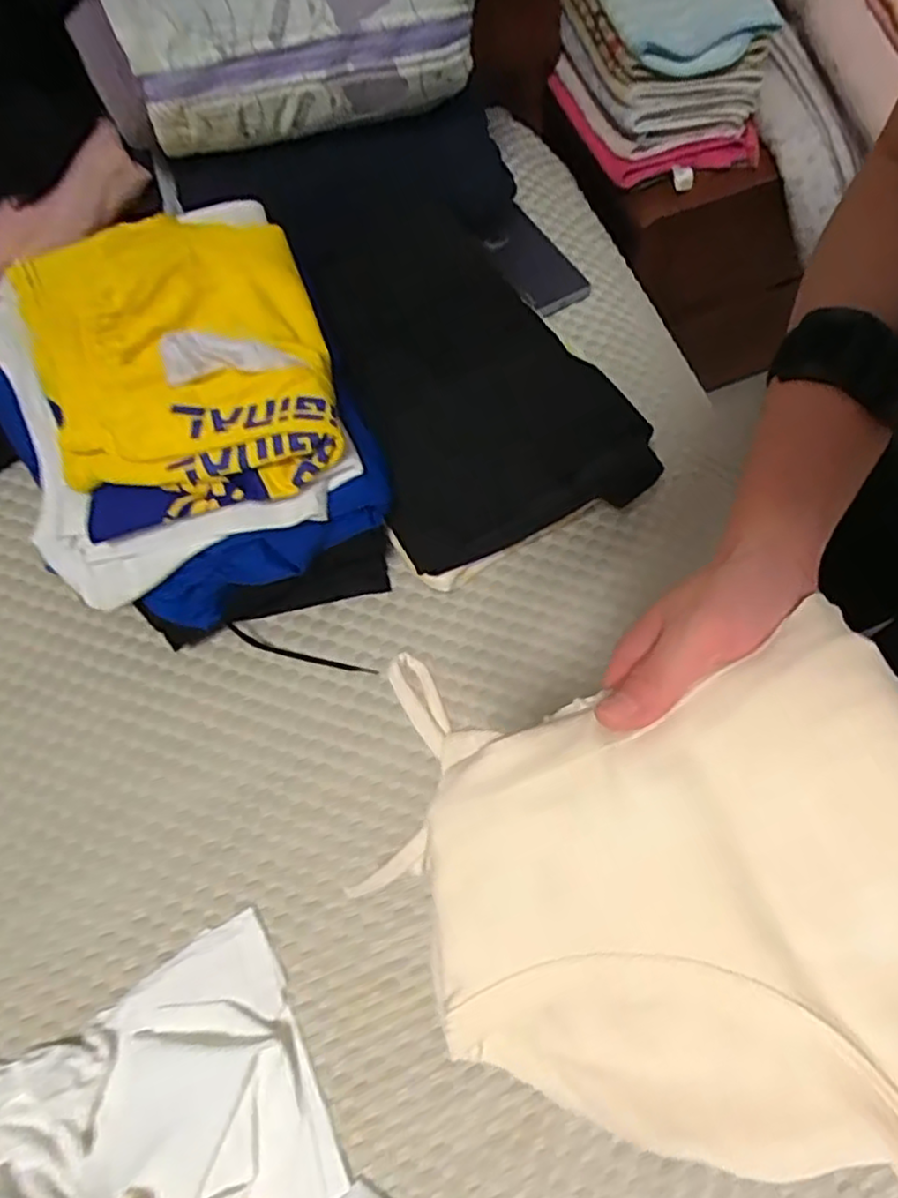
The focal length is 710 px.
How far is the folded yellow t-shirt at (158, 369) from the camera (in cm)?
54.6
